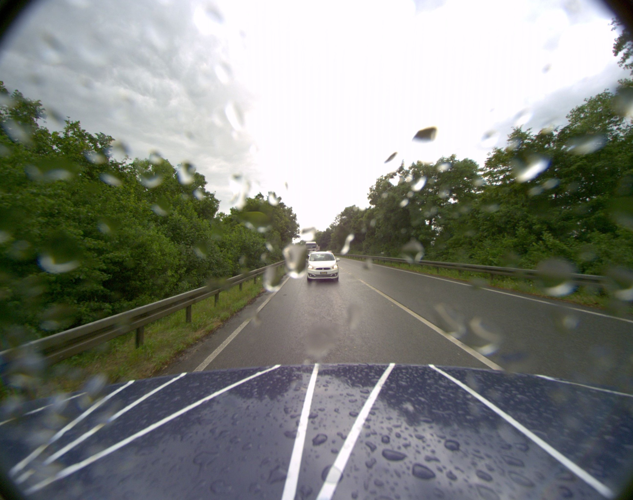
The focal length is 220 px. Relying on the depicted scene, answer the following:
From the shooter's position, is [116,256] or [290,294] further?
[290,294]

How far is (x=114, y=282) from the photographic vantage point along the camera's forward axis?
5.67 m

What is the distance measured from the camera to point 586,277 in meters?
6.80

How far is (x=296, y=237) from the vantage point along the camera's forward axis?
222ft

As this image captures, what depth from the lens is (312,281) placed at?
11.5m

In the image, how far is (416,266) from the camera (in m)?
18.2

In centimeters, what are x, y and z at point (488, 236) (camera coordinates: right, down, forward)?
(1057, -98, 1375)

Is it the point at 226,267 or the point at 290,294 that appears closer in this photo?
the point at 290,294

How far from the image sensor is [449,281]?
1079cm

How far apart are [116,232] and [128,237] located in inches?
23.2

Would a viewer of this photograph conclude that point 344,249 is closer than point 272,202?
No

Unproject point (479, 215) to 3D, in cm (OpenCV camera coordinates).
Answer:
(1100, -249, 1517)

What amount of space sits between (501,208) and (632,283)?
892 cm

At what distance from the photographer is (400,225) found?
24.4 metres

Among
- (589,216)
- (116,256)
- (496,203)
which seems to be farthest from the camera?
(496,203)

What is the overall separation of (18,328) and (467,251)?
18.6 metres

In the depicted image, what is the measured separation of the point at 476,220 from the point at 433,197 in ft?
13.9

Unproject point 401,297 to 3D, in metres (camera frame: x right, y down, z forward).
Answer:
(2.88, 1.54, 7.65)

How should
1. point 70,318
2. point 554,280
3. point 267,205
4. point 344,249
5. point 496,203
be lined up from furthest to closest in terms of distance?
point 344,249, point 267,205, point 496,203, point 554,280, point 70,318

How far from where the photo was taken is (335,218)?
193 ft

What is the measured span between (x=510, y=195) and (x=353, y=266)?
39.8 ft

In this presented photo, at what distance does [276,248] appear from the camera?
74.3 feet

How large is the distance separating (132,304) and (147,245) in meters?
1.64
